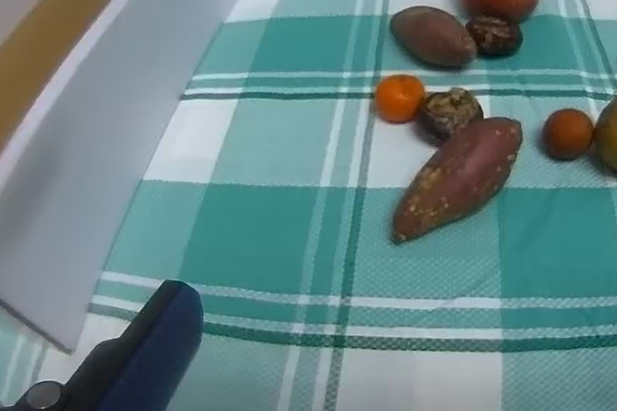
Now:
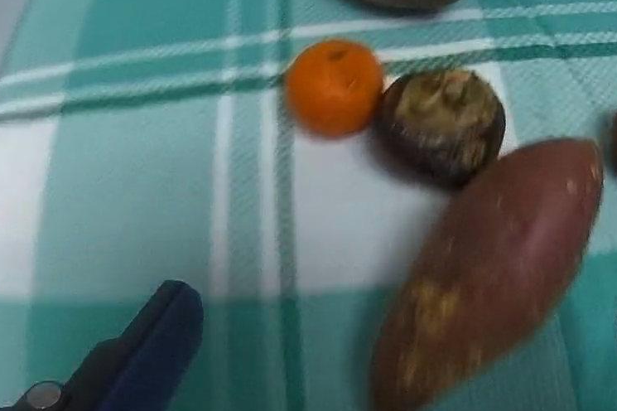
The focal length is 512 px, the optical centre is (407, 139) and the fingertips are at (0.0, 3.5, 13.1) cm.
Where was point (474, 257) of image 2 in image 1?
[447, 156]
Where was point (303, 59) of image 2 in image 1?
[384, 82]
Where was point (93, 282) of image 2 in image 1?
[250, 176]
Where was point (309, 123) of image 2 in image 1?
[385, 113]
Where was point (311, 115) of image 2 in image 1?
[385, 108]
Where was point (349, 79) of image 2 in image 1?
[406, 90]
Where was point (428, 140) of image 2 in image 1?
[441, 119]
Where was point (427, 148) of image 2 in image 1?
[440, 122]
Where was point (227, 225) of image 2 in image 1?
[334, 155]
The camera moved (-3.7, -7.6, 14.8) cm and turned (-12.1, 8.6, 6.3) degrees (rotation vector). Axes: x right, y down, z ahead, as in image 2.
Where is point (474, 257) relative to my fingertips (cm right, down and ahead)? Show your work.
Same point in image 1: (447, 156)
Lens distortion: small
Without the rotation = (447, 156) rotated by (12.1, -8.6, -6.3) degrees = (366, 47)
Shift in y = 47 - 257 = -210 px
Pixels from centre = 47 - 139 = -92 px
Depth = (focal length · move down - pixels from centre · move ahead) / shift = (512 · (-7.6) - (-92) · 14.8) / (-210) = (-3891.2 - (-1361.6)) / (-210) = -2529.6 / (-210) = 12.0 cm
Right of the camera = (x - centre x) · depth / focal length = (474 - 407) · 12.0 / 512 = 1.6 cm
Down from the camera = (y - centre y) · depth / focal length = (257 - 139) · 12.0 / 512 = 2.8 cm
Offset = (right, down, depth) - fingertips = (1.6, 2.8, 12.0) - (0.0, 3.5, 13.1) = (1.6, -0.7, -1.1) cm
Between the fingers? yes
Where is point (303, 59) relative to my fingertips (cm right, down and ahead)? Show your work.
Same point in image 1: (384, 82)
Lens distortion: small
Without the rotation = (384, 82) rotated by (12.1, -8.6, -6.3) degrees = (290, -27)
Shift in y = -27 - 59 = -86 px
Pixels from centre = -27 - 139 = -166 px
Depth = (focal length · move down - pixels from centre · move ahead) / shift = (512 · (-7.6) - (-166) · 14.8) / (-86) = (-3891.2 - (-2456.8)) / (-86) = -1434.4 / (-86) = 16.7 cm
Right of the camera ≈ -3.5 cm
Down from the camera ≈ -2.7 cm
Offset = (right, down, depth) - fingertips = (-3.5, -2.7, 16.7) - (0.0, 3.5, 13.1) = (-3.5, -6.2, 3.6) cm
Between the fingers? no
